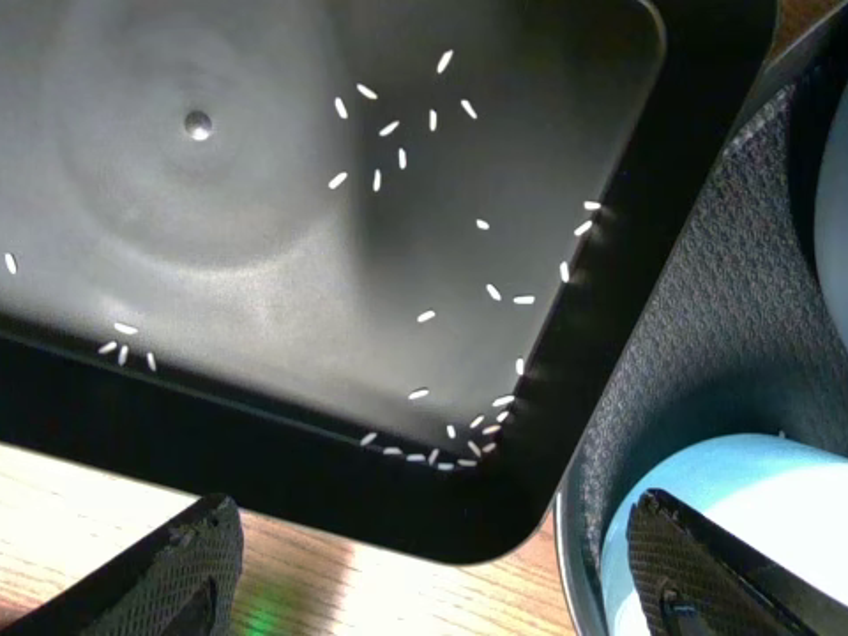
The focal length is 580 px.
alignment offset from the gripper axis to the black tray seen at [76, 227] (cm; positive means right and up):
-12.4, +1.5
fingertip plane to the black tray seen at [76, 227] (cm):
11.9
